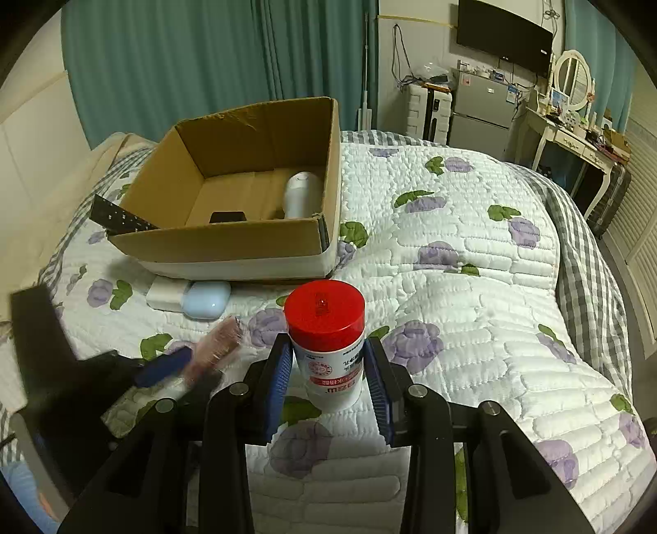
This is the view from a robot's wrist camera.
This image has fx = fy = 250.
The red cap at x=326, y=340 lies at roughly 96 mm from the camera.
The open cardboard box at x=230, y=242 sits 180 mm from the camera.
Between the floral quilt at x=473, y=307 and the open cardboard box at x=230, y=242, the distance is 190 mm.
From the viewpoint of this photo, the white flat box at x=164, y=298 is 230 mm away.
In this photo, of the pale blue earbud case at x=205, y=301 and the floral quilt at x=473, y=307, the more distant one is the pale blue earbud case.
From where the picture was taken, the black ruler-like strip at x=119, y=217 is about 173 mm away.
The depth at the spot at x=449, y=236 is 215 mm.
Along the camera's viewing axis, the spot at x=417, y=175 is 309 mm out.
